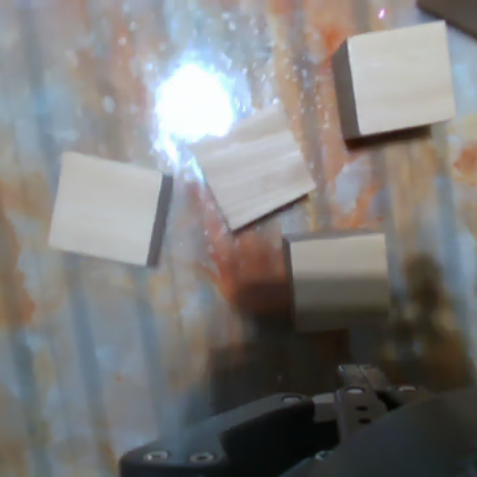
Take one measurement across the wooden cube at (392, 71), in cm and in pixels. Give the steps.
Physical span: about 6.0 cm
Edge pixels: (386, 30), (402, 129)
Span in the image = sqrt((402 - 386)^2 + (129 - 30)^2) = 100 px
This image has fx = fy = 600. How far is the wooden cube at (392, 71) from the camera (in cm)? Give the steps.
Distance from the camera = focal length * physical span / span in the image = 600 * 6.0 / 100 = 36.0 cm
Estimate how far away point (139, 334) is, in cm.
43.1
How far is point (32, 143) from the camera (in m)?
0.416
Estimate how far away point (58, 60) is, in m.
0.411
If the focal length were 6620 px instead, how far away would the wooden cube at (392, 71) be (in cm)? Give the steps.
Distance from the camera = focal length * physical span / span in the image = 6620 * 6.0 / 100 = 397.2 cm
